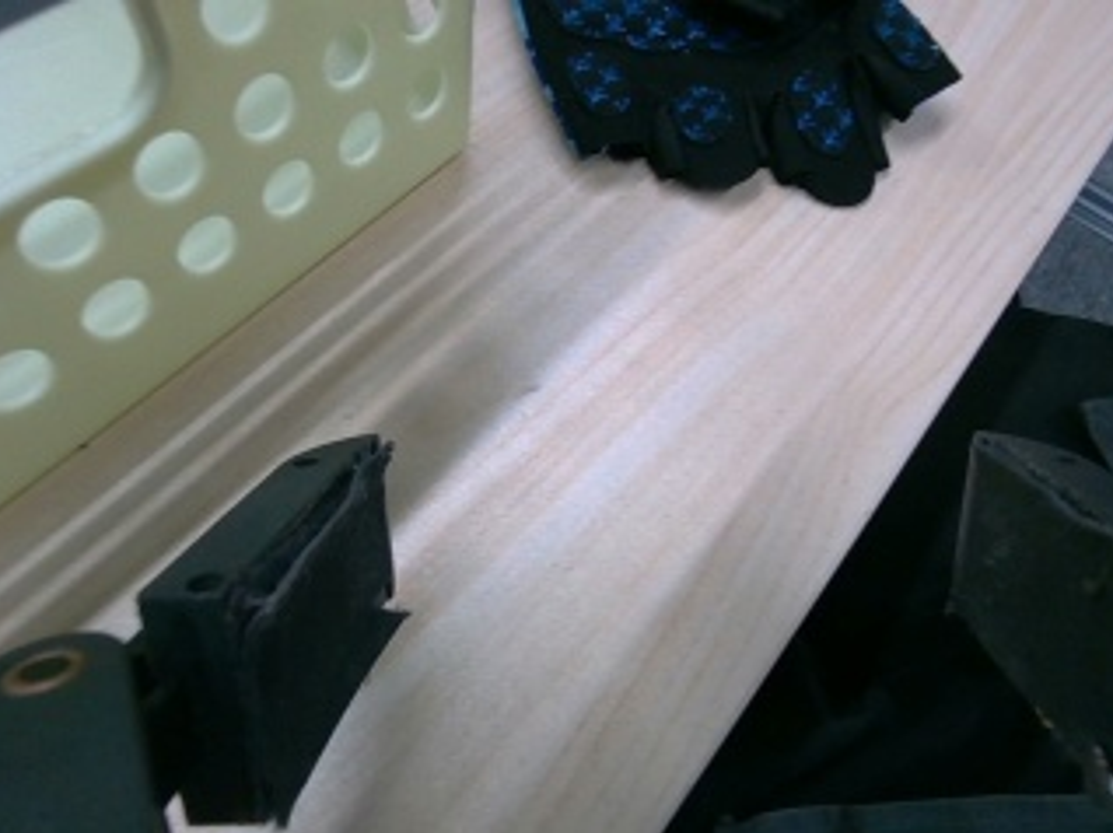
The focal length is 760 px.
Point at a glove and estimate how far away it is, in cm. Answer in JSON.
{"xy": [722, 89], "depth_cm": 16.3}
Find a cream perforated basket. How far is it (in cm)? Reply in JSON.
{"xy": [68, 285], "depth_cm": 9.4}
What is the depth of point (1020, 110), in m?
0.186
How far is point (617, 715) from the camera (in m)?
0.107
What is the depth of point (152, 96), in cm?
8.6
